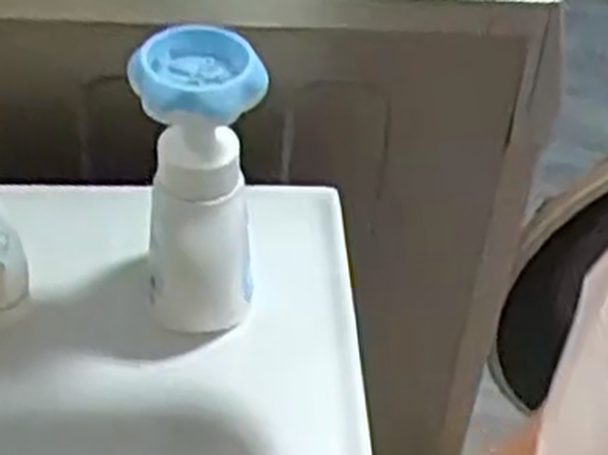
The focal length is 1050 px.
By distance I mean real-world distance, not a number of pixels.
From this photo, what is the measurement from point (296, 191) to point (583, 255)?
1.303ft

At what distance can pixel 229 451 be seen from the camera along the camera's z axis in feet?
2.101

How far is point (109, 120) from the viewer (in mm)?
766

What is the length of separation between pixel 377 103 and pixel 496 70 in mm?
95

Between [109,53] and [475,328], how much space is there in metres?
0.491

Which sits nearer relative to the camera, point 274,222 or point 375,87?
point 274,222

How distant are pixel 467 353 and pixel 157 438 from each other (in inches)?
19.11

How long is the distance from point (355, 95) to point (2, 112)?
0.258 metres

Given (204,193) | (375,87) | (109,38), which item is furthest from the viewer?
(375,87)

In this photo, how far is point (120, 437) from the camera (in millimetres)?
630

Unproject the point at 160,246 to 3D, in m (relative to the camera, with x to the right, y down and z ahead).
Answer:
(-0.082, 0.010, 0.610)

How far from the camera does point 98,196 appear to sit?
28.22 inches

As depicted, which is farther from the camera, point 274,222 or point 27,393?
point 274,222

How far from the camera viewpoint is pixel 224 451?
2.100 feet

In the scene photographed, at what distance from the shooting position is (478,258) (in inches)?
38.54

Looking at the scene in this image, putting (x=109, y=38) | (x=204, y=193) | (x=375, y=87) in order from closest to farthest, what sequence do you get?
(x=204, y=193), (x=109, y=38), (x=375, y=87)

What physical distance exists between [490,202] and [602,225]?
0.130 meters

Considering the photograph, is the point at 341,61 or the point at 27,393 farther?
the point at 341,61

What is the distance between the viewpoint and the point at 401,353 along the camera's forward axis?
104.4 cm

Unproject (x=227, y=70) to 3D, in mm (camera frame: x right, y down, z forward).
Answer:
(-40, -83, 552)

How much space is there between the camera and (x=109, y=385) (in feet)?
2.043

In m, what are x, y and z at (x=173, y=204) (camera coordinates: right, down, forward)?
(-0.072, -0.013, 0.588)

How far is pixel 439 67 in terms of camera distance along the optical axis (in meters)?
0.772
